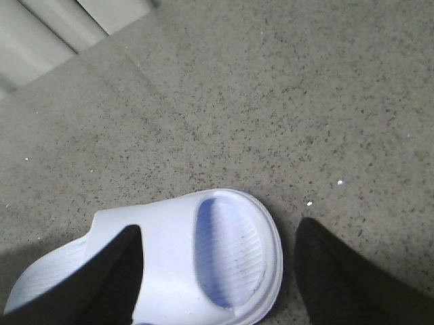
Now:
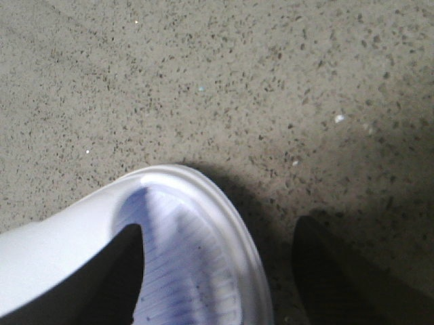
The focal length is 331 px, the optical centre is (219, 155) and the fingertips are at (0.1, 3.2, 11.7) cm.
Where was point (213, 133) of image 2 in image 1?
[261, 178]
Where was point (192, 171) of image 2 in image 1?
[248, 194]
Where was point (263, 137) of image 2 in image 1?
[292, 185]
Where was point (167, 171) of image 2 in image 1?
[231, 191]
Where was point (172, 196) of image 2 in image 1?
[231, 206]
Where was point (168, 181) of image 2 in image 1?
[232, 196]
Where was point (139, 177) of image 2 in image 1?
[212, 191]
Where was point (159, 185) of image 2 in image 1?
[224, 198]
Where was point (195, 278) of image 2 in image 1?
[236, 255]
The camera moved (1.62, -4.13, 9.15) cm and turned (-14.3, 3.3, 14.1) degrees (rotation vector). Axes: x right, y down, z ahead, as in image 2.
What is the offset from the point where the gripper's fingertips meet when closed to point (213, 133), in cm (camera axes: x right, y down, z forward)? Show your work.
In image 1: (261, 178)
Lens distortion: small
With the camera's turn undone = (261, 178) rotated by (14.3, -3.3, -14.1) degrees = (237, 87)
Disparity in y = 87 − 133 = -46 px
Pixels from centre = 87 − 155 = -68 px
Depth = (focal length × move down − pixels from centre × move ahead) / disparity = (331 × (-4.13) − (-68) × 9.15) / (-46) = (-1367.03 − (-622.2)) / (-46) = -744.83 / (-46) = 16.2 cm
Right of the camera = (x − centre x) × depth / focal length = (213 − 219) × 16.2 / 331 = -0.3 cm
Down from the camera = (y − centre y) × depth / focal length = (133 − 155) × 16.2 / 331 = -1.1 cm
From the fingertips = (right, down, depth) − fingertips = (-0.3, -1.1, 16.2) − (0.1, 3.2, 11.7) = (-0.4, -4.3, 4.5) cm
Between the fingers? no
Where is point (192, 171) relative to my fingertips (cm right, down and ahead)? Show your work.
In image 1: (248, 194)
Lens distortion: small
With the camera's turn undone = (248, 194) rotated by (14.3, -3.3, -14.1) degrees = (227, 106)
Disparity in y = 106 − 171 = -65 px
Pixels from centre = 106 − 155 = -49 px
Depth = (focal length × move down − pixels from centre × move ahead) / disparity = (331 × (-4.13) − (-49) × 9.15) / (-65) = (-1367.03 − (-448.35)) / (-65) = -918.68 / (-65) = 14.1 cm
Right of the camera = (x − centre x) × depth / focal length = (192 − 219) × 14.1 / 331 = -1.2 cm
Down from the camera = (y − centre y) × depth / focal length = (171 − 155) × 14.1 / 331 = 0.7 cm
From the fingertips = (right, down, depth) − fingertips = (-1.2, 0.7, 14.1) − (0.1, 3.2, 11.7) = (-1.3, -2.5, 2.4) cm
Between the fingers? no
